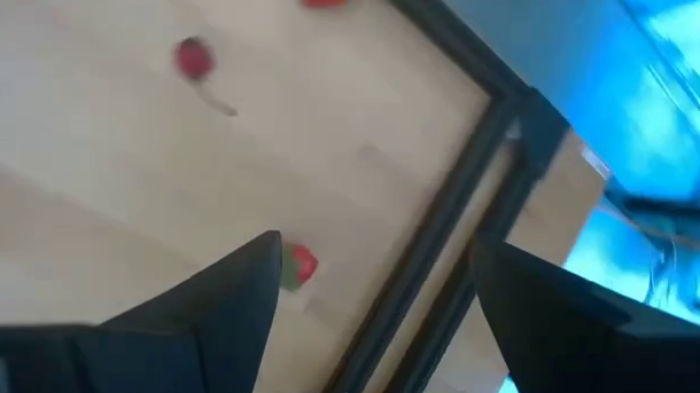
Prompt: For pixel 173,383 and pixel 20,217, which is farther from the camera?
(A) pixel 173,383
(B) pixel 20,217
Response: B

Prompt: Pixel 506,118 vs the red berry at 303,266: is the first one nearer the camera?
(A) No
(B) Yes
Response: A

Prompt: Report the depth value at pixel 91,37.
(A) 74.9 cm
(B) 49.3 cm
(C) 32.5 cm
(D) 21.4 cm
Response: D

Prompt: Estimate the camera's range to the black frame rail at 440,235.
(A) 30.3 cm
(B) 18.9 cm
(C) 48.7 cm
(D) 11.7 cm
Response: A

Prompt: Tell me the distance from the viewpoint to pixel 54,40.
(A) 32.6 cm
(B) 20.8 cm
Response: B

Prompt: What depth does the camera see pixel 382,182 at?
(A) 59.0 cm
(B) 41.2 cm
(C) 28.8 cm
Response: C

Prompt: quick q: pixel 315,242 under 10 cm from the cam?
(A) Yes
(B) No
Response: B

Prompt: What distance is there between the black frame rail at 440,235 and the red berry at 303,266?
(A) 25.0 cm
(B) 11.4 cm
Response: B

